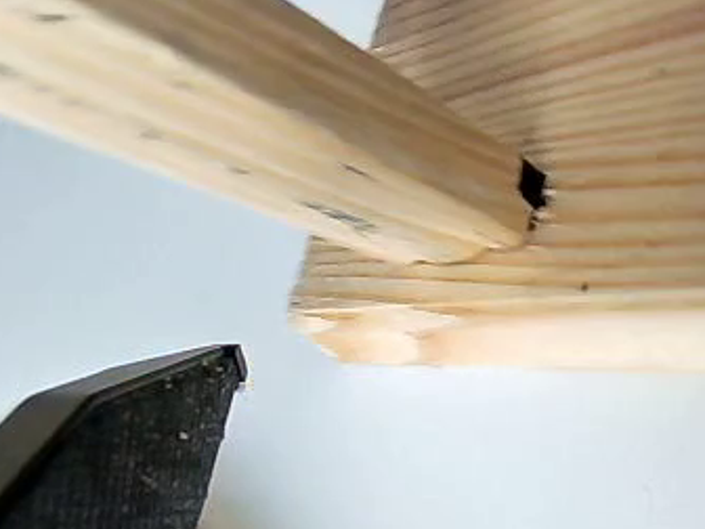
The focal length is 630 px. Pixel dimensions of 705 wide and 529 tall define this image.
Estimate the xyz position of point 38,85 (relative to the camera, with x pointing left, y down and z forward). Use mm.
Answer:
(39, -23, 93)

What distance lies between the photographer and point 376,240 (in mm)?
133

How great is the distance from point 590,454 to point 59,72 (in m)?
0.115

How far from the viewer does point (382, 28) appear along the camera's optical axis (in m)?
0.206

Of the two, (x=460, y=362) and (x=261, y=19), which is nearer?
(x=261, y=19)

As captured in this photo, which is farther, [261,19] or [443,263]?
[443,263]

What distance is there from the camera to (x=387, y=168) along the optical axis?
0.110 metres

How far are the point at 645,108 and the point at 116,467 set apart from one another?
0.114 metres

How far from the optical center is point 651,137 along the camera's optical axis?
0.122m

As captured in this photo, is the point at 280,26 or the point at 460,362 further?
the point at 460,362

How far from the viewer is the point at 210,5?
3.63 inches

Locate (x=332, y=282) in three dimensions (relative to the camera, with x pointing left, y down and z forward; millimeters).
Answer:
(5, 5, 164)

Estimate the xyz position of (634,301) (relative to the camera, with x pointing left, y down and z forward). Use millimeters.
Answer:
(-52, 7, 110)

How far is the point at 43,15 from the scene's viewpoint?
0.084 metres

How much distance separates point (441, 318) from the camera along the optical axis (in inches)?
5.53

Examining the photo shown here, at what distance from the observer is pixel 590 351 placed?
0.428 feet

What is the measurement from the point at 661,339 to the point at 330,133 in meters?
0.072

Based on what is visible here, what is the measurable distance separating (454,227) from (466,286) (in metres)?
0.015

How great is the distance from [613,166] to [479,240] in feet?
0.103

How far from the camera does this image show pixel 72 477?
0.217 feet

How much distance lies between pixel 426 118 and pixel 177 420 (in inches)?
2.62
